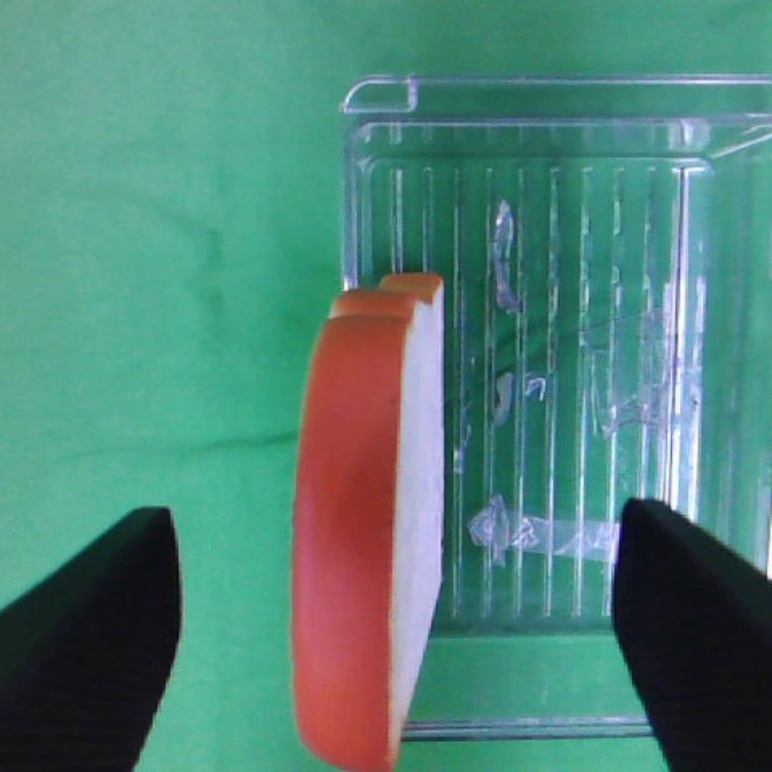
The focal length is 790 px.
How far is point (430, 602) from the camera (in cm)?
23.3
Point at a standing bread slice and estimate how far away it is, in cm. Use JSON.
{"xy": [348, 531], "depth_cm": 14.5}
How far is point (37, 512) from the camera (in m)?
0.280
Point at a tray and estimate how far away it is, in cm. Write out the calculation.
Pixel: (607, 240)
Edge pixels: (576, 79), (576, 735)
Size in pixels = 735 − 79 = 656 px
Actual size ≈ 21.2 cm
Distance from the camera = focal length × actual size ÷ size in pixels = 790 × 21.2 ÷ 656 = 25.5 cm
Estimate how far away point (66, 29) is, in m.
0.262
